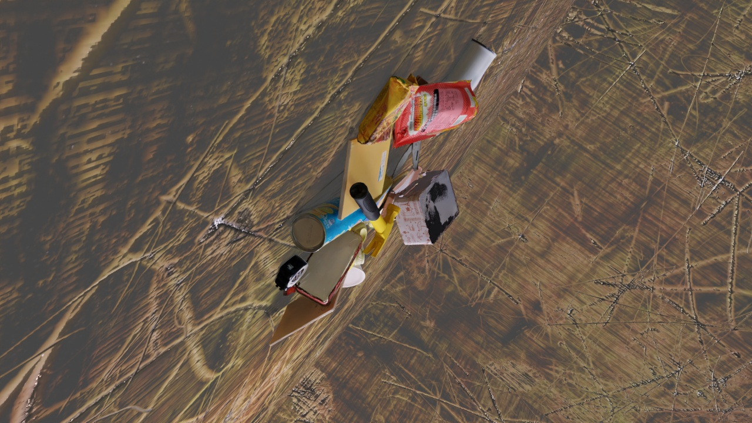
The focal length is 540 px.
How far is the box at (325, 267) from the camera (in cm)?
116.0
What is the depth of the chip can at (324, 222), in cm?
100.9
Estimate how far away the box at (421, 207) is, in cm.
131.1
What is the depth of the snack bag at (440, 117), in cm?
105.1
